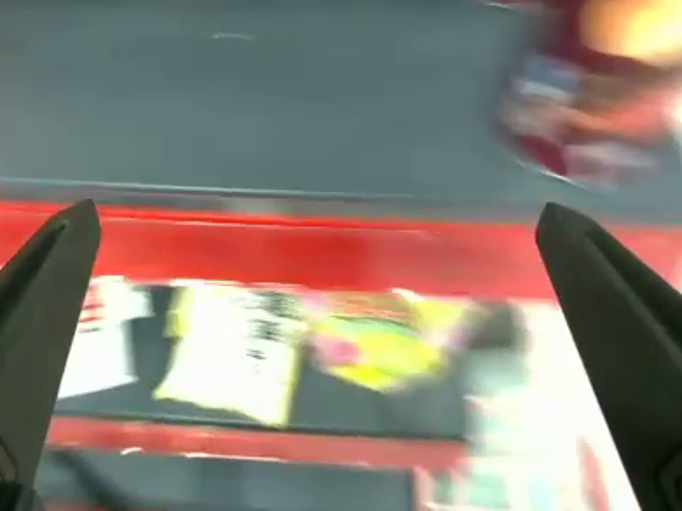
The extra depth of point (88, 51) over point (620, 20) is 3 inches.
Relative to the camera, point (628, 286) sits at a depth of 4 inches.
Checking point (337, 428) against point (396, 210), the one with less depth is point (396, 210).
Of the pair point (60, 192) and point (484, 6), the one farther out is point (484, 6).
A string stretched from point (337, 428) to point (628, 286) would measure 21 inches.
distance from point (396, 210) to point (88, 51) is roughly 7 inches
Straight-line distance, point (620, 20) to point (60, 192): 9 inches.
